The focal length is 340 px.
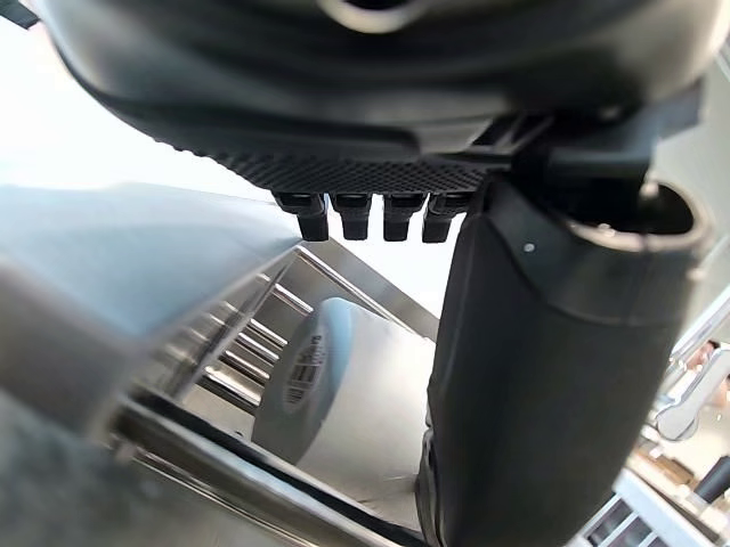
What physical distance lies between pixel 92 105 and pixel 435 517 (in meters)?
0.26

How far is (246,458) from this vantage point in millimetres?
63

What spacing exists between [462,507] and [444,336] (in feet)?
0.10

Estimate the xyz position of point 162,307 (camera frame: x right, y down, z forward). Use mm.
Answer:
(-36, 3, 57)

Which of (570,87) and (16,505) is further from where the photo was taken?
(16,505)

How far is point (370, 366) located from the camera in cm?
10.8

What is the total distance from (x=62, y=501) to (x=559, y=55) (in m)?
0.14

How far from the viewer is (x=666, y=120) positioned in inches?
1.88

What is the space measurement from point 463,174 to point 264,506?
0.07 meters

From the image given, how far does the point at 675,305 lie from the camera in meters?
0.04

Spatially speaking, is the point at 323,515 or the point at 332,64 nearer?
the point at 332,64

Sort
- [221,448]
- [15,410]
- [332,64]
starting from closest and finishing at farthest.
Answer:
1. [332,64]
2. [221,448]
3. [15,410]

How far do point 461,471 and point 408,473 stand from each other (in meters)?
0.04

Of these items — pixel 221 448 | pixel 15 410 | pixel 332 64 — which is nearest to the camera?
pixel 332 64

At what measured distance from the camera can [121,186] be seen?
0.280 feet

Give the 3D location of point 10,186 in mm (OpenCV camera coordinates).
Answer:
(-71, -20, 64)

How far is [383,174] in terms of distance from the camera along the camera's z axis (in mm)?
70

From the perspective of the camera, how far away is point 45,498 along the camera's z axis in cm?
8.6

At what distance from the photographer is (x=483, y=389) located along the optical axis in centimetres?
5.6

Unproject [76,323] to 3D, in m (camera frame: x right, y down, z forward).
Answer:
(-0.040, 0.004, 0.045)

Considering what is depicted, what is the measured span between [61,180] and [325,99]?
0.404 feet

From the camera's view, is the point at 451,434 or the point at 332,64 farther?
the point at 451,434

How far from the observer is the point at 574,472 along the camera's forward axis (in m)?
0.06
